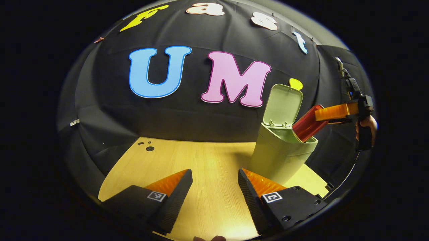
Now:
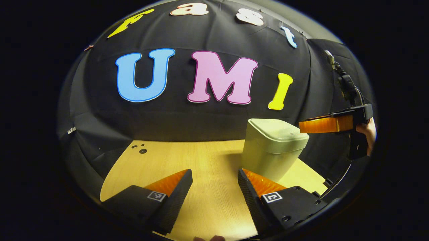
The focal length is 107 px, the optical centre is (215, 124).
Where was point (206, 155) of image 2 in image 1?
[214, 156]
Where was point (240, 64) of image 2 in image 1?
[254, 67]
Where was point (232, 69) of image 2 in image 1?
[247, 72]
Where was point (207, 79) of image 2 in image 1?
[222, 79]
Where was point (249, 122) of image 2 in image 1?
[262, 124]
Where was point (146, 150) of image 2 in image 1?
[153, 148]
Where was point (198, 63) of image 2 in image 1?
[214, 63]
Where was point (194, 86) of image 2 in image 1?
[209, 86]
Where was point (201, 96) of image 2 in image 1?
[215, 96]
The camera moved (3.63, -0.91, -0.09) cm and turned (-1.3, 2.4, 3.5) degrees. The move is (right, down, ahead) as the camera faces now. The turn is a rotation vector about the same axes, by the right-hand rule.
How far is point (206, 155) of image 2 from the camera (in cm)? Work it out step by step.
Same point in image 1: (214, 156)
Lens distortion: too large to triangulate
Depth by eye ≈ 55.8 cm
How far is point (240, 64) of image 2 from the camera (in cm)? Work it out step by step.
Same point in image 1: (254, 67)
Lens distortion: too large to triangulate
Depth by eye ≈ 47.1 cm
